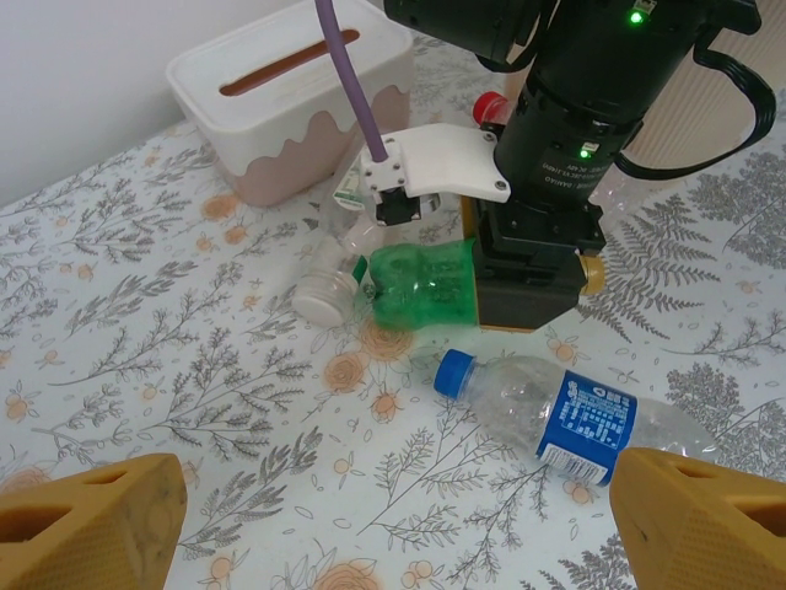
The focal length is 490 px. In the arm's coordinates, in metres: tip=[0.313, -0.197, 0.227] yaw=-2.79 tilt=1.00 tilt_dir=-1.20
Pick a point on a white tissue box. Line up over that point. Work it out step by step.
White tissue box: at (289, 105)
Going straight down, the gripper lands at: (415, 556)
Offset right in the picture ≈ -0.083 m
Offset up in the picture ≈ 0.297 m
Picture right, in the arm's axes = (cos(yaw), sin(yaw)) = (cos(-2.79), sin(-2.79)) = (-0.939, -0.344)
Picture up, in the arm's axes = (-sin(yaw), cos(yaw)) = (0.344, -0.939)
Move = offset right · picture right + offset up · picture up = -0.083 · (-0.939, -0.344) + 0.297 · (0.344, -0.939) = (0.180, -0.250) m
New position = tip + move = (0.313, -0.197) + (0.180, -0.250) = (0.493, -0.447) m
Length of the move = √(0.180² + (-0.250)²) = 0.308 m
Already lined up (within 0.02 m)? 0.308 ≥ 0.02, so no
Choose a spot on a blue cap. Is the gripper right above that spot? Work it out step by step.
Blue cap: at (453, 374)
Going straight down, the gripper lands at: (415, 556)
Offset right in the picture ≈ 0.029 m
Offset up in the picture ≈ 0.098 m
Picture right, in the arm's axes = (cos(yaw), sin(yaw)) = (cos(-2.79), sin(-2.79)) = (-0.939, -0.344)
Picture up, in the arm's axes = (-sin(yaw), cos(yaw)) = (0.344, -0.939)
Move = offset right · picture right + offset up · picture up = 0.029 · (-0.939, -0.344) + 0.098 · (0.344, -0.939) = (0.006, -0.102) m
New position = tip + move = (0.313, -0.197) + (0.006, -0.102) = (0.319, -0.299) m
Length of the move = √(0.006² + (-0.102)²) = 0.102 m
Lined up (within 0.02 m)? 0.102 ≥ 0.02, so no
